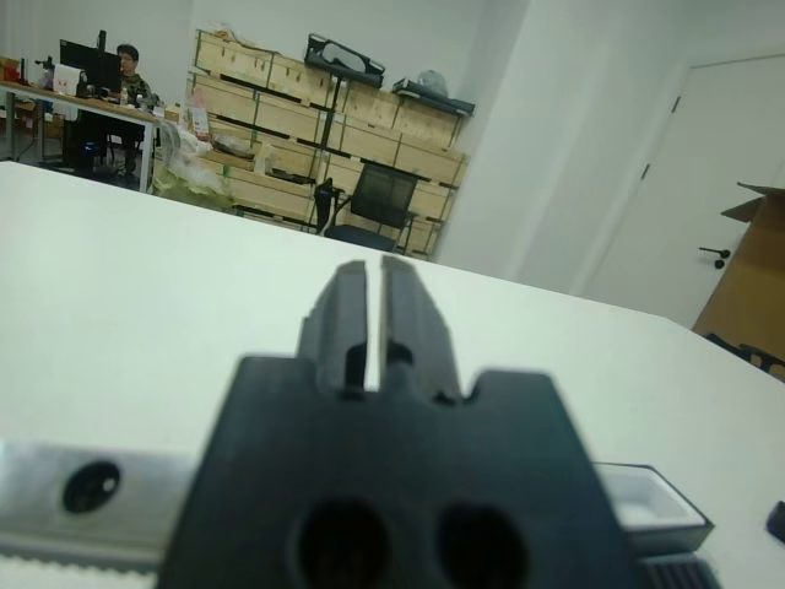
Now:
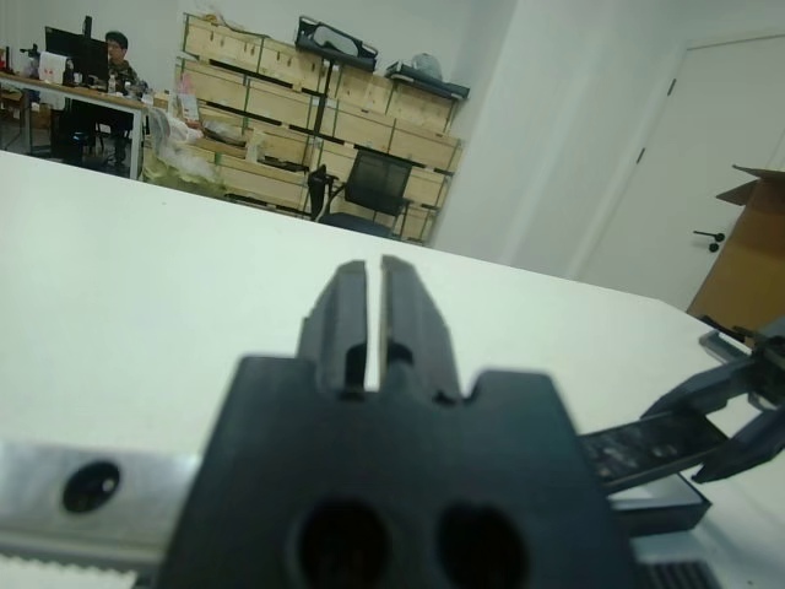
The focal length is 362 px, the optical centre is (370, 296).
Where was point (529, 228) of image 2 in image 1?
[533, 242]
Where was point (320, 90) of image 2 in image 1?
[328, 105]
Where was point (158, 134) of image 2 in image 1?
[169, 146]
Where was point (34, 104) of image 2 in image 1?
[48, 115]
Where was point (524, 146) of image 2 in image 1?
[528, 161]
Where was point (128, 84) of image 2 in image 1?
[140, 96]
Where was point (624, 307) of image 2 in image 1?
[629, 324]
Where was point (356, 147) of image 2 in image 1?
[362, 161]
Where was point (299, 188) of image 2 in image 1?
[306, 200]
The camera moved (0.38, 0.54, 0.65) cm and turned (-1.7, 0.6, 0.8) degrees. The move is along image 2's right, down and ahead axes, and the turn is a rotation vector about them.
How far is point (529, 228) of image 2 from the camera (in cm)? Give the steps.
Same point in image 1: (533, 242)
Lens distortion: small
Without the rotation = (533, 242) rotated by (1.7, -0.6, -0.8) degrees = (528, 229)
Parallax in x = 528 - 529 = -1 px, too small to triangulate
Depth ~ 268.9 cm
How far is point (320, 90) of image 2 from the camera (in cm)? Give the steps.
Same point in image 1: (328, 105)
Lens distortion: small
Without the rotation = (328, 105) rotated by (1.7, -0.6, -0.8) degrees = (321, 91)
Parallax in x = 321 - 320 = 1 px, too small to triangulate
Depth ~ 234.7 cm
